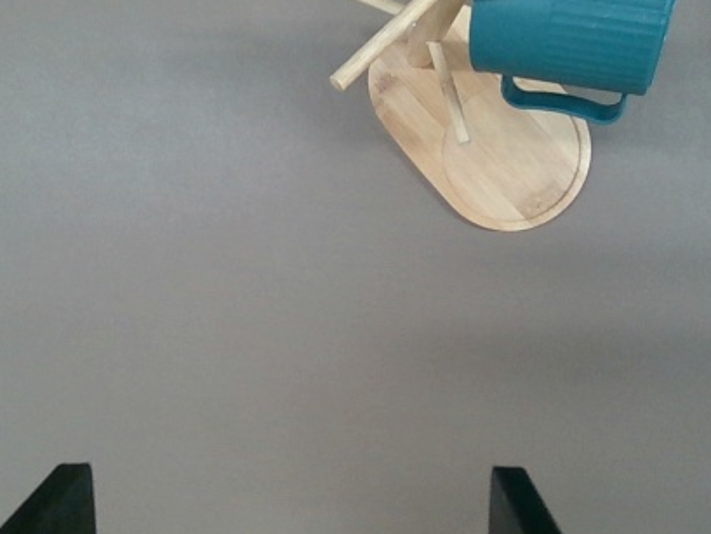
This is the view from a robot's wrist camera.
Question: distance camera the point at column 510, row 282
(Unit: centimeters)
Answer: 61.3 centimetres

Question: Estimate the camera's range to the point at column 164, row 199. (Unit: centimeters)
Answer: 60.5 centimetres

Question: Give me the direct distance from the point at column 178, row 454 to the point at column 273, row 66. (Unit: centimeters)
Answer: 37.0 centimetres

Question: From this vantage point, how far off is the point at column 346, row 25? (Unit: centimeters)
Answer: 58.5 centimetres

